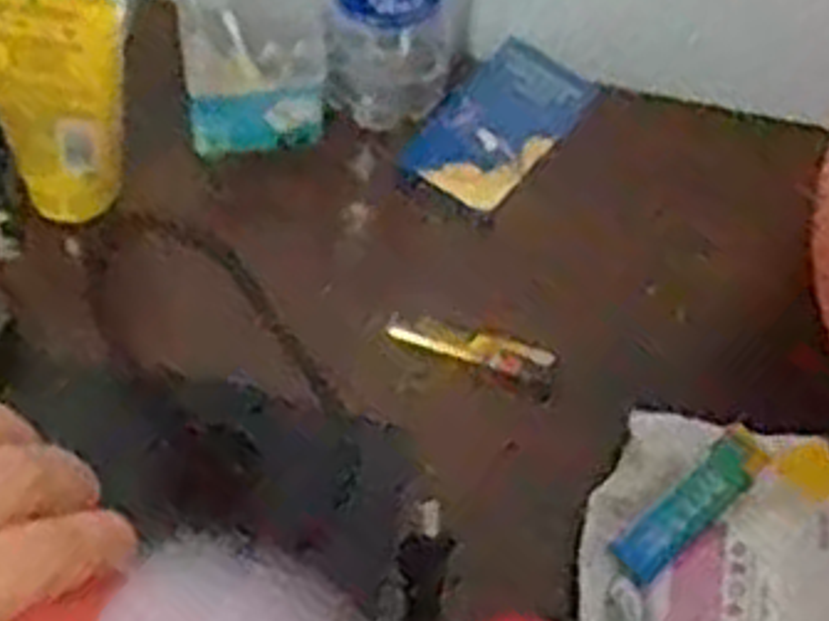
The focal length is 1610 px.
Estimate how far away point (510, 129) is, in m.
0.79
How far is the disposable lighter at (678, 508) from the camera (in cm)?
68.9
